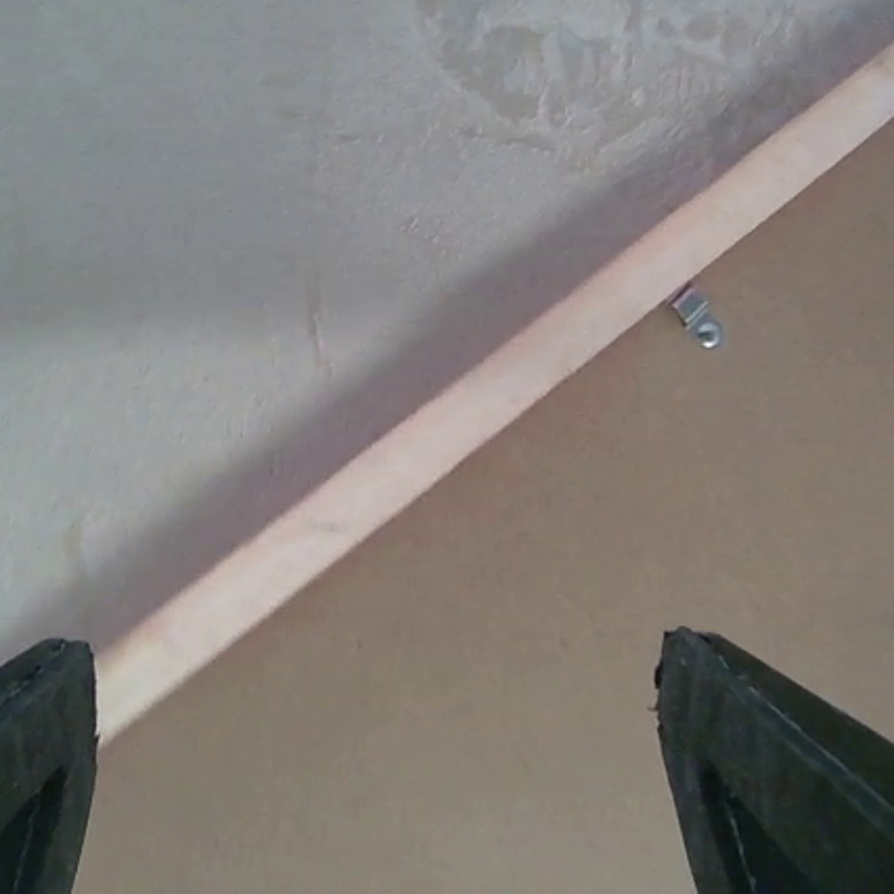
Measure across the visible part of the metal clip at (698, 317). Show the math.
True size ≈ 1.7 cm
Endpoints: (681, 291), (716, 346)
Size in pixels = √((716 − 681)² + (346 − 291)²) = 65 px
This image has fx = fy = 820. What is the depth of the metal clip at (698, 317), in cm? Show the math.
Depth = focal length × true size ÷ size in pixels = 820 × 1.7 ÷ 65 = 21.4 cm
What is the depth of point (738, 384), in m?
0.21
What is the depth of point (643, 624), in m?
0.19
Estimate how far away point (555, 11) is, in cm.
21.4
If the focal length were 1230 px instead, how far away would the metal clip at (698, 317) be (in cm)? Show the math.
Depth = focal length × true size ÷ size in pixels = 1230 × 1.7 ÷ 65 = 32.2 cm
